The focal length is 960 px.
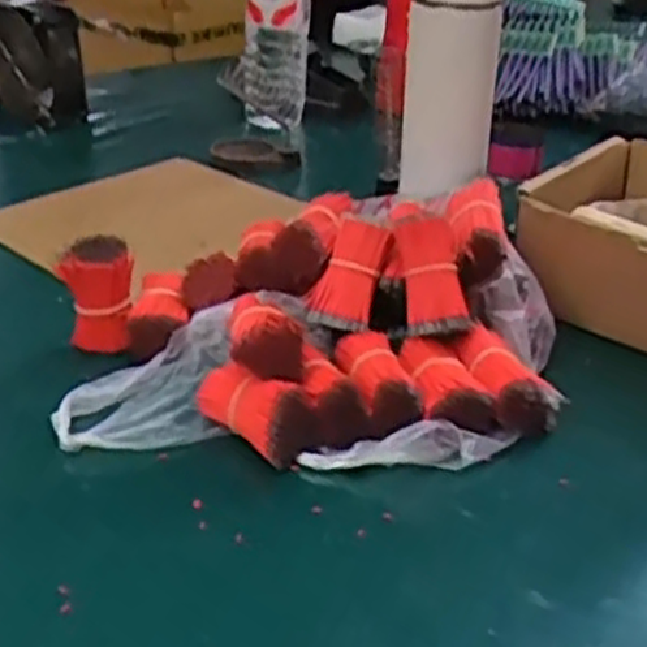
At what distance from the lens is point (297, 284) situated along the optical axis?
0.583 meters

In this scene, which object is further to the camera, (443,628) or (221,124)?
(221,124)

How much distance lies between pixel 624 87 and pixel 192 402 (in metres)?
0.681

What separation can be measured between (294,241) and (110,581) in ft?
0.729

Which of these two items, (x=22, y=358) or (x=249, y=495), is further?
(x=22, y=358)

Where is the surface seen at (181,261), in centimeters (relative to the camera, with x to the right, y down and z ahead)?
(-10.7, -4.7, 73.0)

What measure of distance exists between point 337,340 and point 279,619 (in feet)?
0.617

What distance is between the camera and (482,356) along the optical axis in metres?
0.555

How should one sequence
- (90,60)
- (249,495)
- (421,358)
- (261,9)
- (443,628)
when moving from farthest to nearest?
1. (90,60)
2. (261,9)
3. (421,358)
4. (249,495)
5. (443,628)

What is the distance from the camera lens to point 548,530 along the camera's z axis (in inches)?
18.46

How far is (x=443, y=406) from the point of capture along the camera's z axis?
1.697 ft

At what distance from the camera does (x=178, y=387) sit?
0.556 m

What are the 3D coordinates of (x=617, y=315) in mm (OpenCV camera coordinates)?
(189, -5, 611)

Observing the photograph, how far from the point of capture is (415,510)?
0.478 m

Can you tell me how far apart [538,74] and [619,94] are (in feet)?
0.338

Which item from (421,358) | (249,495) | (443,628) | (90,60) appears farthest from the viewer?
(90,60)

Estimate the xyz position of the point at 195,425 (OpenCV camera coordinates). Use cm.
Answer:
(-7.1, 5.6, 54.0)

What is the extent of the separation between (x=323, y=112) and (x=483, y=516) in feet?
2.063

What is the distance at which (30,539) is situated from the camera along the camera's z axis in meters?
0.453

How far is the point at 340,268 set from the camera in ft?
1.830

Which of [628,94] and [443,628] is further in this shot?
[628,94]

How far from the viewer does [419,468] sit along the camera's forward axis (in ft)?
1.657

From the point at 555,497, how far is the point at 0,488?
0.279m
